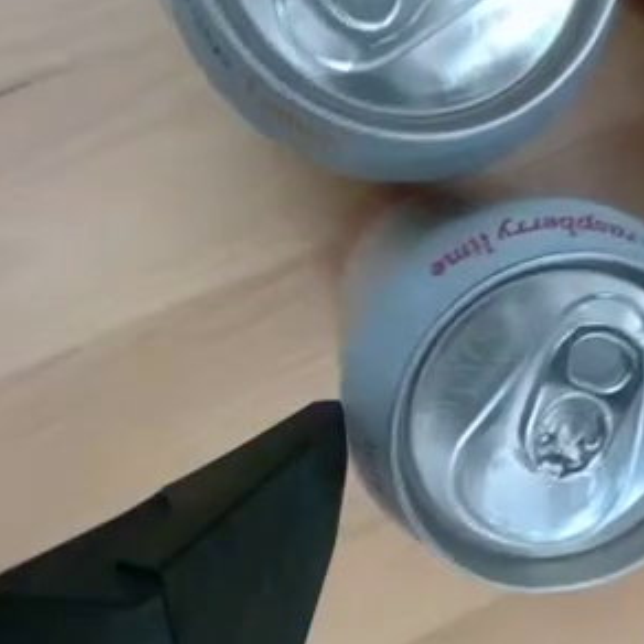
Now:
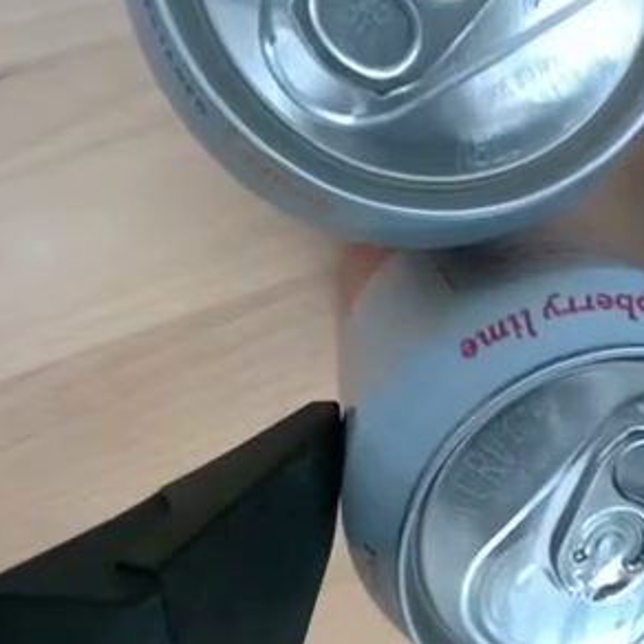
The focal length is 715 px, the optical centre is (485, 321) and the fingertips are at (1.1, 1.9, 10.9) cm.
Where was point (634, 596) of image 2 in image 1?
[594, 473]
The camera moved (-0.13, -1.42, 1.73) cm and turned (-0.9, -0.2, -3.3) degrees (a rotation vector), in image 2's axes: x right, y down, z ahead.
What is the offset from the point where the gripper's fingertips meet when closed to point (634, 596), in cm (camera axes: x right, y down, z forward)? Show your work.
Same point in image 1: (594, 473)
Lens distortion: small
Without the rotation = (594, 473) rotated by (0.9, 0.2, 3.3) degrees = (588, 467)
Shift in y = 467 - 596 = -129 px
Pixels from centre = 467 - 321 = 146 px
Depth = (focal length * move down - pixels from centre * move ahead) / shift = (715 * (-1.42) - 146 * 1.73) / (-129) = (-1015.3 - 252.58) / (-129) = -1267.88 / (-129) = 9.8 cm
Right of the camera = (x - centre x) * depth / focal length = (634 - 485) * 9.8 / 715 = 2.0 cm
Down from the camera = (y - centre y) * depth / focal length = (596 - 321) * 9.8 / 715 = 3.8 cm
From the fingertips = (right, down, depth) - fingertips = (2.0, 3.8, 9.8) - (1.1, 1.9, 10.9) = (0.9, 1.9, -1.1) cm
Would closing now pinch that exact spot? maybe
